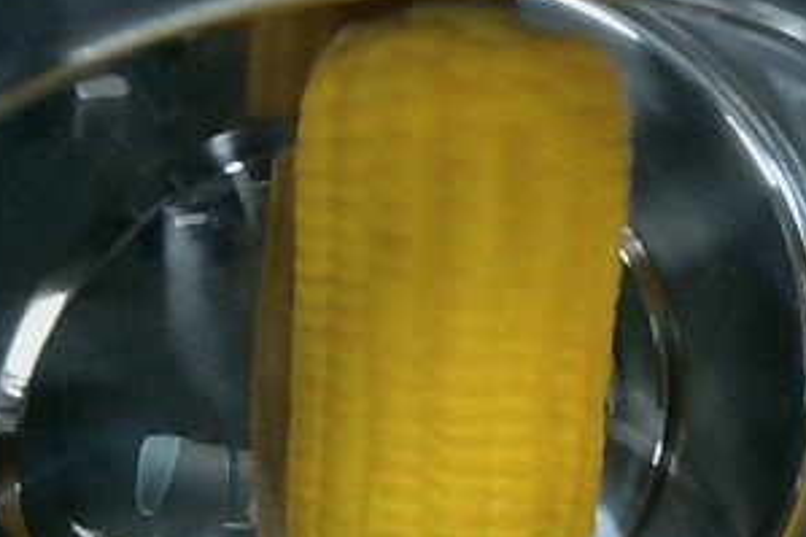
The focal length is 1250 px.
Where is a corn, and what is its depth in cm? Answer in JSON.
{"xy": [462, 141], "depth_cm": 15.8}
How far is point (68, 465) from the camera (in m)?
0.24
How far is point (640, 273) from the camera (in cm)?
24.8
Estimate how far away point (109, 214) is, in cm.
22.4
